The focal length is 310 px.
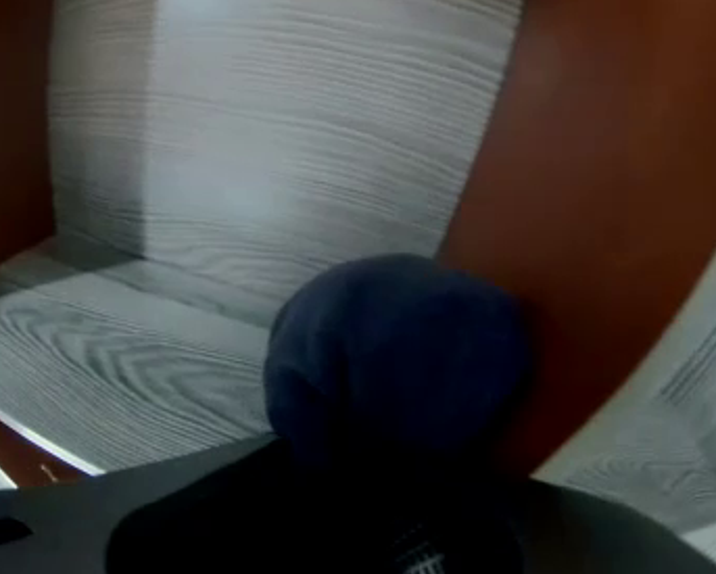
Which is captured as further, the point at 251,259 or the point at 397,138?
the point at 251,259

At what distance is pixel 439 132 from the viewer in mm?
147

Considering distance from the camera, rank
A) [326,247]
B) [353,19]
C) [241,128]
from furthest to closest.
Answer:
1. [326,247]
2. [241,128]
3. [353,19]

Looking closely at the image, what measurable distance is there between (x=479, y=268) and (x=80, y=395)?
175 mm

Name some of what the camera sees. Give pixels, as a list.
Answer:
- dark cloth (395, 360)

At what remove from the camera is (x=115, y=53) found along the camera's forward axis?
0.124 meters

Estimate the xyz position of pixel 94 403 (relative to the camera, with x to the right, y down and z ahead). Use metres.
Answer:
(-0.105, 0.048, 0.098)

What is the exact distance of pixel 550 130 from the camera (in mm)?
109

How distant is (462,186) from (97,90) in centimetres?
22.3

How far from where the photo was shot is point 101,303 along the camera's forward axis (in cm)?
14.4

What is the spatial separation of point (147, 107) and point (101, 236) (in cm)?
10.2

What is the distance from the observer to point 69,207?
17.1 centimetres

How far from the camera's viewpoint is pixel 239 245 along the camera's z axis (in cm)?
18.3

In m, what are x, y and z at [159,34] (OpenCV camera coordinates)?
(-0.103, -0.136, 0.121)

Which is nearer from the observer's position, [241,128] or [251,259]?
[241,128]

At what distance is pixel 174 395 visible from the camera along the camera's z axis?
117 millimetres

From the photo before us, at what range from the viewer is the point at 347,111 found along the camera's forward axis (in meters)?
0.144

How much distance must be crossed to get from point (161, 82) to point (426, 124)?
0.475 feet
